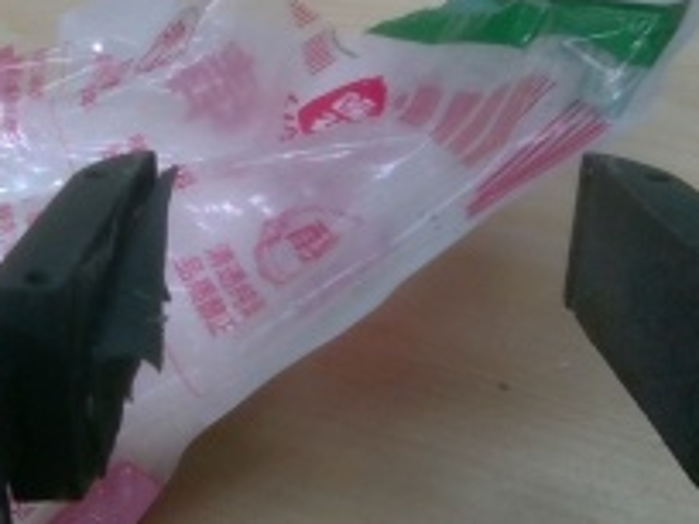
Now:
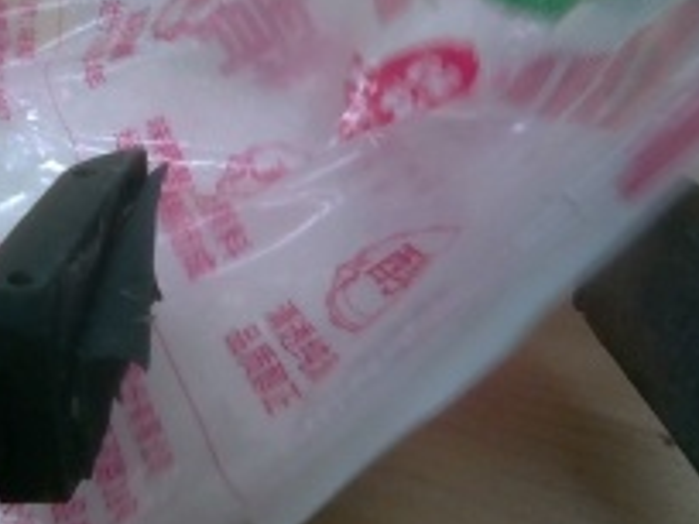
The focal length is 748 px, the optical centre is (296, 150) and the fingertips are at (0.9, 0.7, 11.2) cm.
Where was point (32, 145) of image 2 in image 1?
[37, 154]
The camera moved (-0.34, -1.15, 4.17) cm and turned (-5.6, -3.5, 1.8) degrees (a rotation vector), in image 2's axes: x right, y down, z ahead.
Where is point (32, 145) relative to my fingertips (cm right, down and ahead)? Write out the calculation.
Match in image 1: (37, 154)
Lens distortion: small
Corrected for the turn = (37, 154) rotated by (5.6, 3.5, -1.8) degrees = (85, 89)
Disparity in y = 89 − 145 = -56 px
Pixels from centre = 89 − 150 = -61 px
Depth = (focal length × move down − pixels from centre × move ahead) ÷ disparity = (748 × (-1.15) − (-61) × 4.17) ÷ (-56) = (-860.2 − (-254.37)) ÷ (-56) = -605.83 ÷ (-56) = 10.8 cm
Right of the camera = (x − centre x) × depth ÷ focal length = (32 − 296) × 10.8 ÷ 748 = -3.8 cm
Down from the camera = (y − centre y) × depth ÷ focal length = (145 − 150) × 10.8 ÷ 748 = -0.1 cm
Offset = (right, down, depth) − fingertips = (-3.8, -0.1, 10.8) − (0.9, 0.7, 11.2) = (-4.7, -0.8, -0.4) cm
Would closing now pinch that exact spot? maybe
